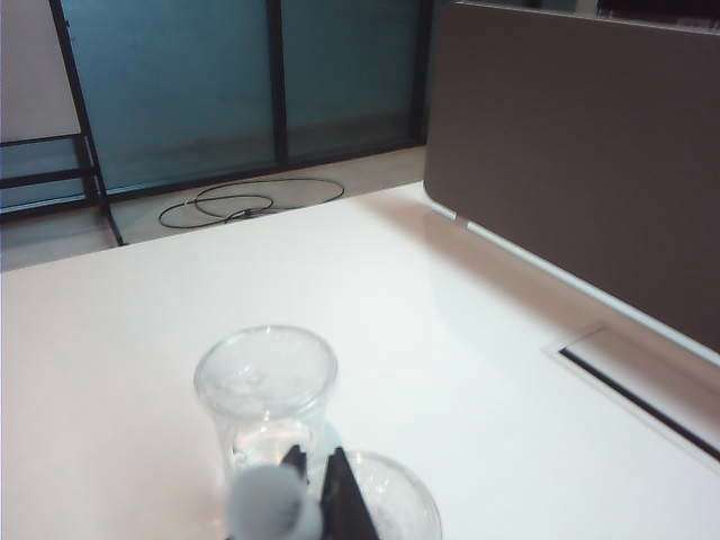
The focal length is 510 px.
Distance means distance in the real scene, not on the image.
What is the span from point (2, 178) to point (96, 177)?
14.44 inches

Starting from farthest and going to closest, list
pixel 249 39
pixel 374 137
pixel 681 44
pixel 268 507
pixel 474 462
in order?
pixel 374 137 → pixel 249 39 → pixel 681 44 → pixel 474 462 → pixel 268 507

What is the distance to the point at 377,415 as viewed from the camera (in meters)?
0.51

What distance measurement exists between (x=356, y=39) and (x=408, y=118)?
666 mm

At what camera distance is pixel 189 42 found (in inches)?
98.46

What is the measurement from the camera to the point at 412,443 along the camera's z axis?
478 millimetres

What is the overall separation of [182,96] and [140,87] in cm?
20.3

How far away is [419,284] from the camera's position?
725 millimetres

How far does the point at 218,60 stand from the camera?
2612mm

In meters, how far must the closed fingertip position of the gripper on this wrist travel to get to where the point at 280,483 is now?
0.01

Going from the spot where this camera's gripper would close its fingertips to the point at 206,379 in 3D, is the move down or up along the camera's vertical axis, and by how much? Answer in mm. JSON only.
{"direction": "down", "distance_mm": 36}

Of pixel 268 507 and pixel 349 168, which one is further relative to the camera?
pixel 349 168

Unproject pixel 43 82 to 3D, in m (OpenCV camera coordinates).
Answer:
(-1.117, -0.642, 1.772)

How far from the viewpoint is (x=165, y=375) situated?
1.793 ft

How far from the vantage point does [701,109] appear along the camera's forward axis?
514 millimetres

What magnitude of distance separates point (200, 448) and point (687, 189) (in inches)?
21.95

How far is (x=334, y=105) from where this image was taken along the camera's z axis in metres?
3.09

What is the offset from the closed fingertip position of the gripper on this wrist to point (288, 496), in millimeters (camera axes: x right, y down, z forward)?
(-4, 0, -12)

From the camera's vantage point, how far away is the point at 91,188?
8.299ft

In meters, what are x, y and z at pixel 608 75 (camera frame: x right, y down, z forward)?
(0.274, -0.218, 0.583)

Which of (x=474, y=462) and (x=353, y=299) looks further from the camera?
(x=353, y=299)

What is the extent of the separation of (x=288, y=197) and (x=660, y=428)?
2384mm

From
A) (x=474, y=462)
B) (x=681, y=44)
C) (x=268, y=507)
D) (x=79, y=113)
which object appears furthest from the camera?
(x=79, y=113)

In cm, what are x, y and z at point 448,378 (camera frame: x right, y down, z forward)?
(8.9, 12.0, 55.8)

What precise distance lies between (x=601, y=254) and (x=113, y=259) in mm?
679

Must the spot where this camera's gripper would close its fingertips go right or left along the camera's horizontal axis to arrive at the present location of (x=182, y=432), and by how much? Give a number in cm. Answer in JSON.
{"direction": "left", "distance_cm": 16.3}

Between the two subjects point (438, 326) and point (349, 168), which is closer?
point (438, 326)
